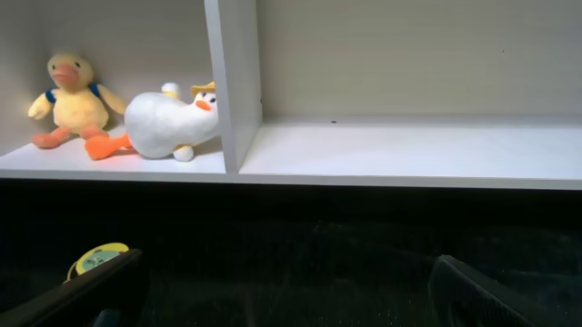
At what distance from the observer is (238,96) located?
321 mm

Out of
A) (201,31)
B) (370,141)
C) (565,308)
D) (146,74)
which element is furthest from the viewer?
(146,74)

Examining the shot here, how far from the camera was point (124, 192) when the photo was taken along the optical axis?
464 millimetres

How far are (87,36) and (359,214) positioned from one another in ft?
1.53

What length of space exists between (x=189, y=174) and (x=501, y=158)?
13.71 inches

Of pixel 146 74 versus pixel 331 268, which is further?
pixel 146 74

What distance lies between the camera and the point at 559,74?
16.71 inches

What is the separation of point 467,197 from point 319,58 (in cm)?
29.3

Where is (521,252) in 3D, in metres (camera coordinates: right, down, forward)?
(0.255, 0.094, 0.325)

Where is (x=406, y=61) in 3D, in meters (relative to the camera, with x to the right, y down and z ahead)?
(0.172, -0.154, 0.433)

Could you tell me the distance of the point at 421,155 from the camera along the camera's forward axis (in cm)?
34.3

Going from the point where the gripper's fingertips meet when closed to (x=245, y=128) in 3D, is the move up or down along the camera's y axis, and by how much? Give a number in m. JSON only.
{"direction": "up", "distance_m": 0.076}

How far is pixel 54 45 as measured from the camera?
439 mm

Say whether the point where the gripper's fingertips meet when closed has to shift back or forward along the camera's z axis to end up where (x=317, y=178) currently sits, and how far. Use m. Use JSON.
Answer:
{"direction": "forward", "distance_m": 0.209}

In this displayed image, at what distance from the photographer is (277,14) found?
1.372 ft

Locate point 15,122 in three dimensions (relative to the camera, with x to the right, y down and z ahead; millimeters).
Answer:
(-361, -59, 390)

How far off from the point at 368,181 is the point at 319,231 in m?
0.10

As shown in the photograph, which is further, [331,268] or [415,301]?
[331,268]

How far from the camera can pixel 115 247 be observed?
0.34 m

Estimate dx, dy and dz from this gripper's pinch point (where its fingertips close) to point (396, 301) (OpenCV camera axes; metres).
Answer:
(0.100, 0.095, 0.176)

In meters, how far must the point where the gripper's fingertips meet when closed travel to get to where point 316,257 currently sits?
0.24

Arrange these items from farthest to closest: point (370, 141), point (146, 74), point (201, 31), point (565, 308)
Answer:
point (146, 74) > point (201, 31) > point (370, 141) > point (565, 308)

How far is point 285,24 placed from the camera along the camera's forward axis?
42.3 cm

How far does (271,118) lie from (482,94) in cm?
32.2

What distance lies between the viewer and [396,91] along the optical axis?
454 millimetres

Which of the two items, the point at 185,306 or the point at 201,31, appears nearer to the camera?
the point at 185,306

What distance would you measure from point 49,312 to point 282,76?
16.99 inches
